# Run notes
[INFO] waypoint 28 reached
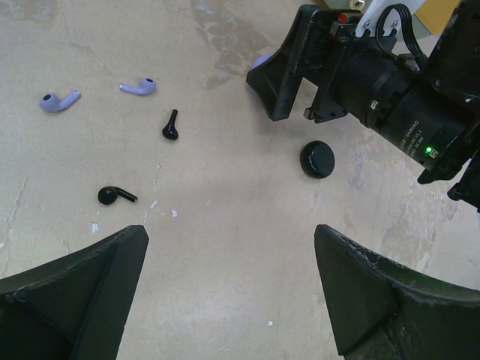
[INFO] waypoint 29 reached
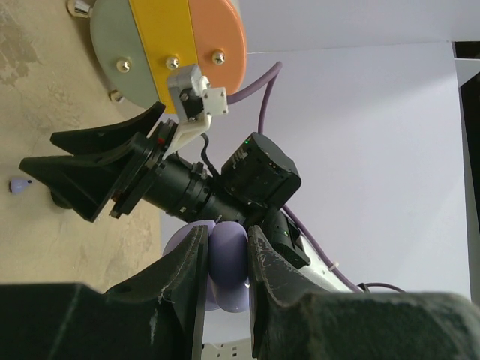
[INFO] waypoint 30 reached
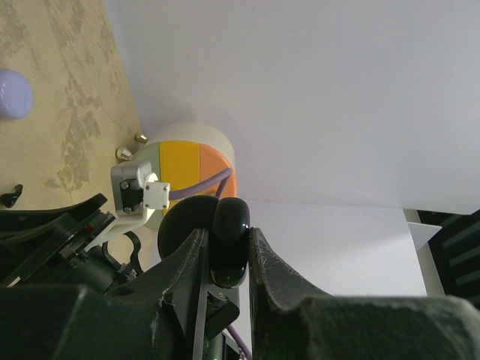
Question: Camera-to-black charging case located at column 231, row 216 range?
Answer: Approximately 0.142 m.

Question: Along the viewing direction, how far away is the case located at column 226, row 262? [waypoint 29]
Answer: It's roughly 0.135 m from the lens.

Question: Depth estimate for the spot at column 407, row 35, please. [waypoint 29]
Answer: Close to 0.855 m.

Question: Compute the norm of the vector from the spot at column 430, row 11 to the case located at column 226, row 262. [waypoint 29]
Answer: Estimated: 0.925 m.

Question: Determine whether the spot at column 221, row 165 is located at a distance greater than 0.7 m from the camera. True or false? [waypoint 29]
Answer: true

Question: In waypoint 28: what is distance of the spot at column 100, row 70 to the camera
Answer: It's about 0.267 m away.

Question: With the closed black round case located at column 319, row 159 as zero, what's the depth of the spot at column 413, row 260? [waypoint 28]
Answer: Around 0.103 m deeper.

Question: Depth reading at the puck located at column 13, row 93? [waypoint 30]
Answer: I'd say 0.290 m.

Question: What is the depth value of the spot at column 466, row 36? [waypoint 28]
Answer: The spot at column 466, row 36 sits about 0.162 m away.

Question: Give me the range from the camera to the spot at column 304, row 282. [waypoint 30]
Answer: The depth is 0.079 m.

